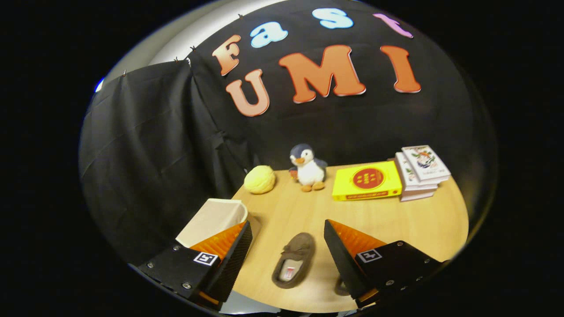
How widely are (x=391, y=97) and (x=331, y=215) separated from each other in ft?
2.195

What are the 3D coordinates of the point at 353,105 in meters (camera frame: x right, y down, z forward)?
(0.317, -0.325, 0.590)

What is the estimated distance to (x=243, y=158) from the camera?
1.142m

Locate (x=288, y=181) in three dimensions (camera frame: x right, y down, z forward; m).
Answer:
(0.010, 0.106, 0.791)

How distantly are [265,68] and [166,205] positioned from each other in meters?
1.101

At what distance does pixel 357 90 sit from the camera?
53.1 cm

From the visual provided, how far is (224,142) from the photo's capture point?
106.7cm

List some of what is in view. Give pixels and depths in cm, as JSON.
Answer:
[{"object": "yellow knobbly ball", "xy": [260, 178], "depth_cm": 70.4}, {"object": "flat yellow book", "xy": [367, 180], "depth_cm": 52.3}, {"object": "wooden table", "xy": [396, 220], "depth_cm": 35.3}, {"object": "plush penguin", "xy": [308, 168], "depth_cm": 62.9}]

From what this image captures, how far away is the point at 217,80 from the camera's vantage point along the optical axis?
0.752 meters

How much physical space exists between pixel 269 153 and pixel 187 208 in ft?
2.470

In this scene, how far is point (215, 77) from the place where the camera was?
2.434ft

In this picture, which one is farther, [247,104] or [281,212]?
[247,104]

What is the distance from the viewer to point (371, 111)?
569 millimetres

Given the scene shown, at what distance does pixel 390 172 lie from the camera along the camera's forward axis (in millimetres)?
493

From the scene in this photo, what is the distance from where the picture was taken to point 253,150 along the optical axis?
107.2 centimetres

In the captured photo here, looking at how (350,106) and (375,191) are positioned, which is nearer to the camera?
(375,191)

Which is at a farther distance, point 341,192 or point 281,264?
point 341,192

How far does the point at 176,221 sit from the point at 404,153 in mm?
1382
